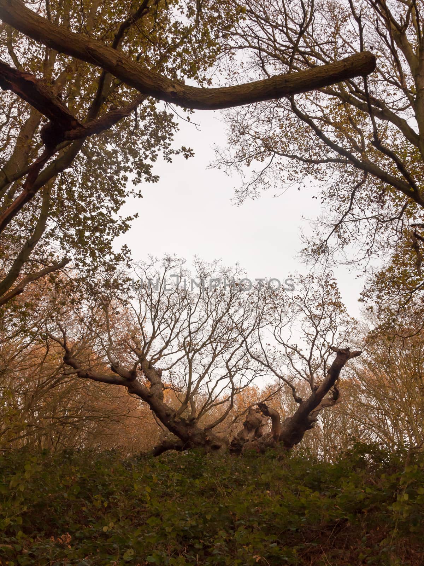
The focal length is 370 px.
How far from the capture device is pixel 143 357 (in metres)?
13.3

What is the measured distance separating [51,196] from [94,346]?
11.2m

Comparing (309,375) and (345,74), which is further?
(309,375)

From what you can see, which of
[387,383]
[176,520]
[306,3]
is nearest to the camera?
[176,520]

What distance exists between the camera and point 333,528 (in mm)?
4227

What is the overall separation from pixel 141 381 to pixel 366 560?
19269 mm

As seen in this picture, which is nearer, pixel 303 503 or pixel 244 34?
pixel 303 503

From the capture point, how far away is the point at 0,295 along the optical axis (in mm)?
6574

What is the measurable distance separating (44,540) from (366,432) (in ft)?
75.7

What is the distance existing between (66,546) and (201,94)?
502cm

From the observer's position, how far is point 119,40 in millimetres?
5273

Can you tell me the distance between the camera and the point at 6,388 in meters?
10.0

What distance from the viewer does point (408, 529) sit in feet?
11.6

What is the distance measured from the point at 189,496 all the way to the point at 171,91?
562cm

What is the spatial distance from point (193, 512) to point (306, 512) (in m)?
1.45

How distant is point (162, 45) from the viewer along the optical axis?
6.35 meters

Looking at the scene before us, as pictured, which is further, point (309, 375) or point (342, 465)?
point (309, 375)

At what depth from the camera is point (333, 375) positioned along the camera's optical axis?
35.0 feet

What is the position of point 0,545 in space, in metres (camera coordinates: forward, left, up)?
(3.26, 1.84, -2.28)

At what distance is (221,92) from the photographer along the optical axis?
403cm

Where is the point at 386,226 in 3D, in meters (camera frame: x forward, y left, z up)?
(9.11, -4.25, 1.38)

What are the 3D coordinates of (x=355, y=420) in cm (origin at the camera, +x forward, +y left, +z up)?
(2150, -827, -790)

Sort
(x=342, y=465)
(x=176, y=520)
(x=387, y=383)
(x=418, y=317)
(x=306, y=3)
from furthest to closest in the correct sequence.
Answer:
(x=387, y=383), (x=418, y=317), (x=306, y=3), (x=342, y=465), (x=176, y=520)
